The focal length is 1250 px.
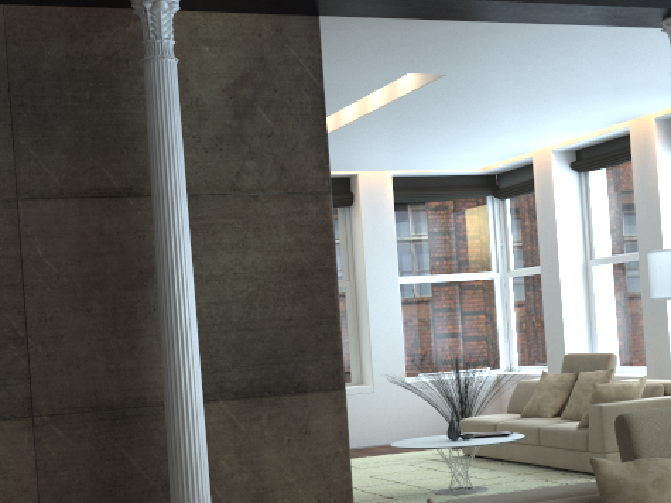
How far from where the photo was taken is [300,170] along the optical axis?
20.9 ft

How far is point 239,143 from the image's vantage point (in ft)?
20.6

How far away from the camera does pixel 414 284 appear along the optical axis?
1429 cm

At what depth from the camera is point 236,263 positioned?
20.4 feet

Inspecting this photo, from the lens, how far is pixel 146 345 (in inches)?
237

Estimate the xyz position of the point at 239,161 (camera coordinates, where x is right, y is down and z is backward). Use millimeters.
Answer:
(-470, -439, -6264)

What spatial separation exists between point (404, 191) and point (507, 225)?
1.36m

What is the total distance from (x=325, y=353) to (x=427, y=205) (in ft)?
27.2

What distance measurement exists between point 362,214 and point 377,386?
1.90 meters

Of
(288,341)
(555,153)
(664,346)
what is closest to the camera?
(288,341)

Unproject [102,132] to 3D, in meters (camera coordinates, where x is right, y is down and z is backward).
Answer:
(-1.10, -0.56, -6.05)

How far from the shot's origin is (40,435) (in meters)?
5.83

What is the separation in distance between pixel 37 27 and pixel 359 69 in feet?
9.18

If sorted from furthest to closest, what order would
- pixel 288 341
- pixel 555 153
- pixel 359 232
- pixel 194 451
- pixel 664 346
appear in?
1. pixel 359 232
2. pixel 555 153
3. pixel 664 346
4. pixel 288 341
5. pixel 194 451

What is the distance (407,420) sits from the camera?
13.8 meters

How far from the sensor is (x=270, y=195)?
248 inches

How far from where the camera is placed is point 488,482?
9736 millimetres

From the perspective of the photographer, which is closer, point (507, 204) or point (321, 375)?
point (321, 375)

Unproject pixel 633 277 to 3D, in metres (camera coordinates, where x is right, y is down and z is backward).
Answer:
(2.92, 0.25, -12.15)

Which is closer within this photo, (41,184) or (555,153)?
(41,184)

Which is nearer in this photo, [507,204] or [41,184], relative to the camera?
[41,184]

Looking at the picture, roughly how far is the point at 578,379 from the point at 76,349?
5.92 meters

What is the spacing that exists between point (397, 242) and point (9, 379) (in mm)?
8806
